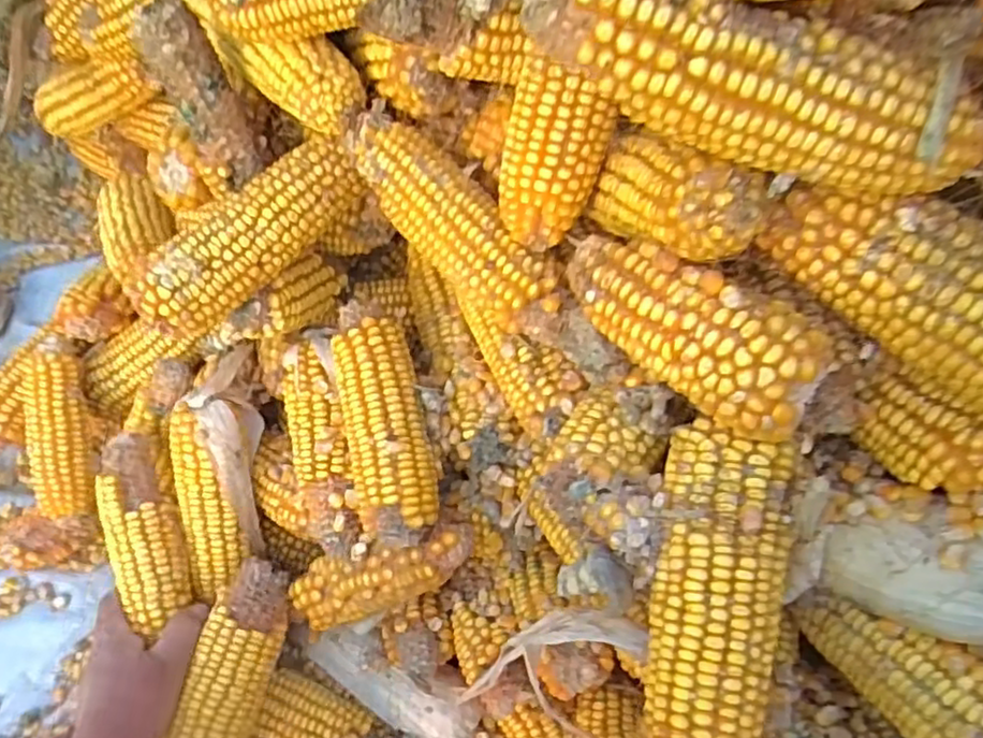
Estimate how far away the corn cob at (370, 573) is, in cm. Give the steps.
Edges: (289, 599), (471, 549)
True size ≈ 12.3 cm
Size in pixels = √((471 − 289)² + (599 − 549)²) = 189 px
Focal length ≈ 730 px
Distance from the camera = focal length × true size / size in pixels = 730 × 12.3 / 189 = 47.5 cm
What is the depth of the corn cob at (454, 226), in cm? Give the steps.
Edges: (356, 123), (551, 327)
True size ≈ 14.5 cm
Size in pixels = √((551 − 356)² + (327 − 123)²) = 282 px
Distance from the camera = focal length × true size / size in pixels = 730 × 14.5 / 282 = 37.5 cm
